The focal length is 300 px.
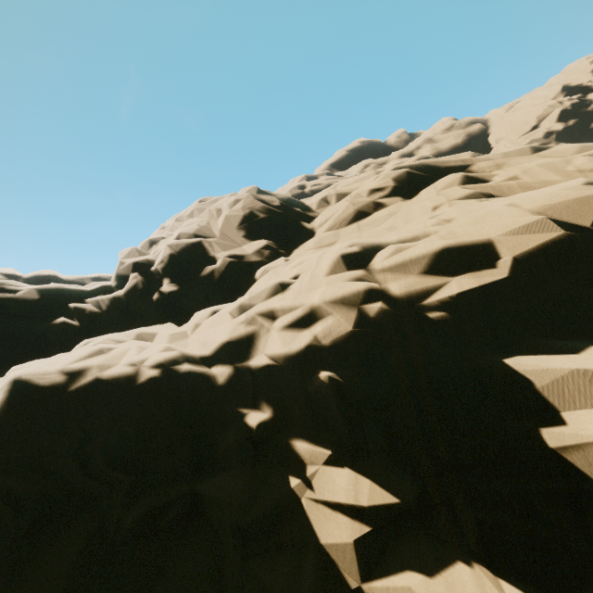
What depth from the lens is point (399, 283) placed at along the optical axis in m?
5.72

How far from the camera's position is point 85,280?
41.2 m

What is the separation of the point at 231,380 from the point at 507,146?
7308 cm

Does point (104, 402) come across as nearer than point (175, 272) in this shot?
Yes

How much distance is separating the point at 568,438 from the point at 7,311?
647 inches

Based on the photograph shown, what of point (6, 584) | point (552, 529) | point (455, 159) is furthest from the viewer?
point (455, 159)

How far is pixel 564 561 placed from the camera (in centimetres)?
356

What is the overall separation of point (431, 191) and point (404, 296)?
7453 millimetres

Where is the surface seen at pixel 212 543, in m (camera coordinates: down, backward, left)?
(4.51, -5.41, 1.53)

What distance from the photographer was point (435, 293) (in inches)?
210

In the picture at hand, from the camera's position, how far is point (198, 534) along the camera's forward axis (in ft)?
18.3

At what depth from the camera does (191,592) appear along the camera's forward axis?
4855 millimetres

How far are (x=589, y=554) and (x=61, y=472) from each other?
8.07m

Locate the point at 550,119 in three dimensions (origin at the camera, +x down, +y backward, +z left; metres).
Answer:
(-32.15, -53.72, -46.08)

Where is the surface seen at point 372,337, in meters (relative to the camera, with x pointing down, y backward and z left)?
(0.74, -5.34, -1.38)

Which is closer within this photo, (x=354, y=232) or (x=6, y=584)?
(x=6, y=584)

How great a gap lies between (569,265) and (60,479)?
961 centimetres

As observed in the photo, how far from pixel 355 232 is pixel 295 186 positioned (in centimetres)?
5270

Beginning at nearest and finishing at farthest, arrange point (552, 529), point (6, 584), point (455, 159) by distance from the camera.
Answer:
1. point (552, 529)
2. point (6, 584)
3. point (455, 159)

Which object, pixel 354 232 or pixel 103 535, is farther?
pixel 354 232

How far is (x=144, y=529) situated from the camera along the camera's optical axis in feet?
18.4

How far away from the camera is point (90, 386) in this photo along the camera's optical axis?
243 inches

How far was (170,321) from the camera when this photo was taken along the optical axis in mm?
11328
